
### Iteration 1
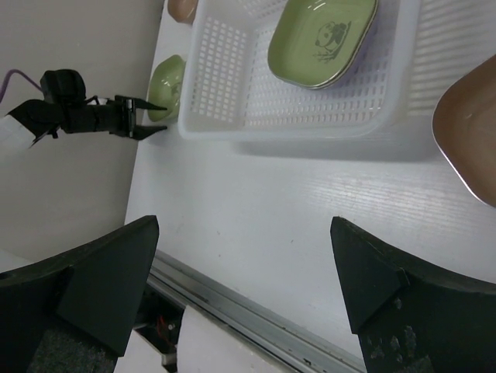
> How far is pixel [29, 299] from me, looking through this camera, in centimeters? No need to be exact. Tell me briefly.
Approximately 7 cm.
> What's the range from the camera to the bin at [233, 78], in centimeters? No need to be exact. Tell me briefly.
Maybe 54 cm.
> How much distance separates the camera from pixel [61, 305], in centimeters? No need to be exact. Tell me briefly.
It's 8 cm away.

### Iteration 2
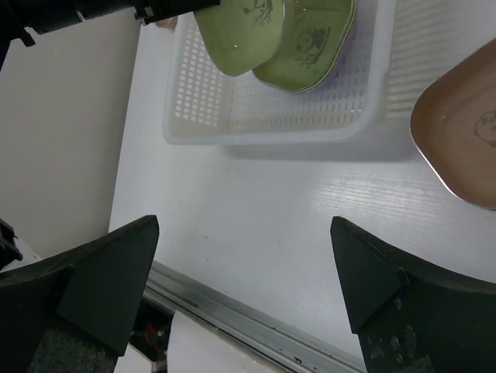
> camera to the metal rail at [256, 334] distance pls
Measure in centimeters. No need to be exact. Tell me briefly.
Looks like 46 cm.
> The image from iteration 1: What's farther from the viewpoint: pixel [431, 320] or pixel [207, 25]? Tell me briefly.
Pixel [207, 25] is farther.
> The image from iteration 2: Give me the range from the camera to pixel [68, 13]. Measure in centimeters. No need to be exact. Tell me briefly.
About 31 cm from the camera.

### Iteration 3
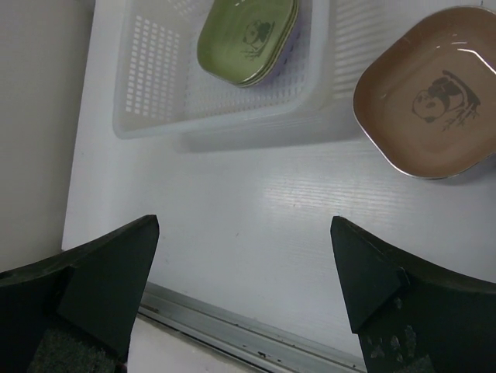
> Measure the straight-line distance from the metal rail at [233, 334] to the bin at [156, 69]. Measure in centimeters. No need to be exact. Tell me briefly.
Roughly 44 cm in a straight line.
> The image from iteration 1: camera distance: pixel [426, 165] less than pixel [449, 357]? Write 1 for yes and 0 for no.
0

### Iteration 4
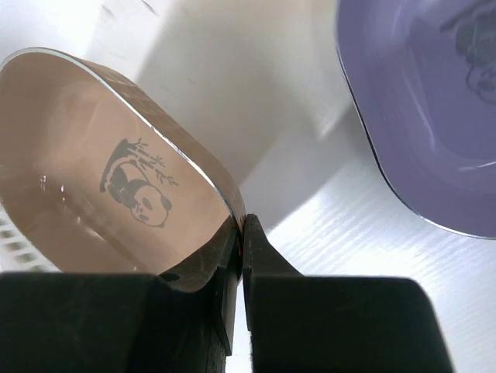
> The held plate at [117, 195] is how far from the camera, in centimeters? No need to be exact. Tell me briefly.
19 cm from the camera.

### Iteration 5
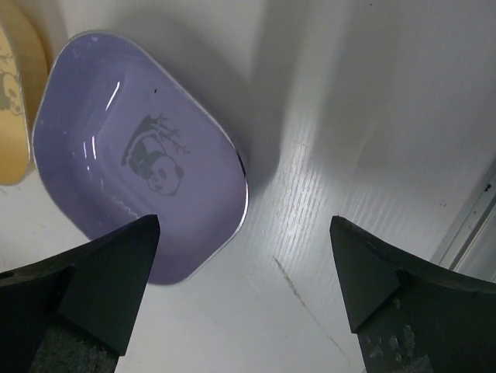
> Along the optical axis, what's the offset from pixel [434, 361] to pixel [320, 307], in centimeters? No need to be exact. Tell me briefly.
Close to 15 cm.

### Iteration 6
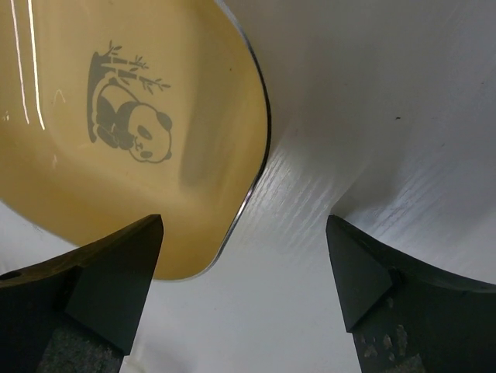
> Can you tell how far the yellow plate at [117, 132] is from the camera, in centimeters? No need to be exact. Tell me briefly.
16 cm or so.
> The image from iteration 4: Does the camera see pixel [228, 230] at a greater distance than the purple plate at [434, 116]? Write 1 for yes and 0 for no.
0
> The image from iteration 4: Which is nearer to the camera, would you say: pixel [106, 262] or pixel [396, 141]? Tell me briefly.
Pixel [396, 141] is the nearer one.
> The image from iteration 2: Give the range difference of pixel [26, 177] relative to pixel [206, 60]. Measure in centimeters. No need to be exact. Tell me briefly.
Approximately 19 cm.
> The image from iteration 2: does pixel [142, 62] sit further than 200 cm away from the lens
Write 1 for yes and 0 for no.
0
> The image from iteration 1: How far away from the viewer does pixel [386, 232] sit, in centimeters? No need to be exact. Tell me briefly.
Approximately 35 cm.
